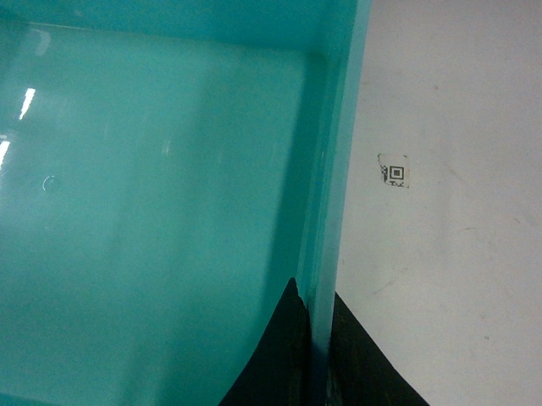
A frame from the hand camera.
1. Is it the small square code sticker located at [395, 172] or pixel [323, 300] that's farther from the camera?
small square code sticker located at [395, 172]
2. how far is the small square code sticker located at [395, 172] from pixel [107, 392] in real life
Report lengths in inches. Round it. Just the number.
8
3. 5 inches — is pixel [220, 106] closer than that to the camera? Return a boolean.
False
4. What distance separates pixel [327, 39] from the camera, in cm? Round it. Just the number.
20
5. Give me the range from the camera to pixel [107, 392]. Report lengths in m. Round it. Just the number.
0.17
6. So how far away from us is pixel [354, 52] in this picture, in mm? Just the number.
102
